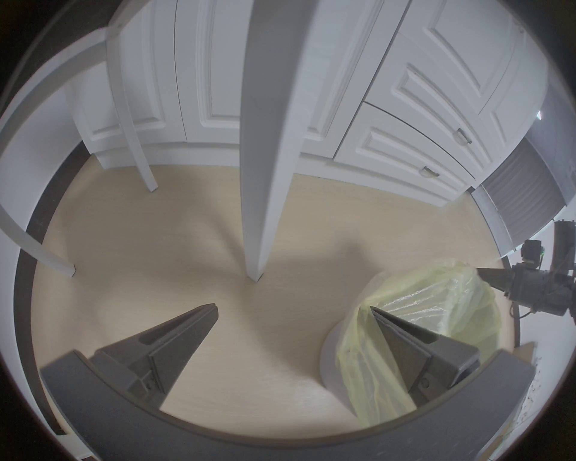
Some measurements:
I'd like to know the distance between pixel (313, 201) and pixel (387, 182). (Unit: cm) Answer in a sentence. The vector from pixel (313, 201) to pixel (387, 182) has a length of 33.0cm.
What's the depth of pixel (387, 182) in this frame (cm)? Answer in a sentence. Measured from the camera, pixel (387, 182) is 51.2cm away.
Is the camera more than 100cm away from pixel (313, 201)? no
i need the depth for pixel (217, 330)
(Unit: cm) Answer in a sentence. The estimated depth of pixel (217, 330) from the camera is 23.0cm.
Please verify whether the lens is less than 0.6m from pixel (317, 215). yes
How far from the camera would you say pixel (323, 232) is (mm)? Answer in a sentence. Relative to the camera, pixel (323, 232) sits at a depth of 387mm.
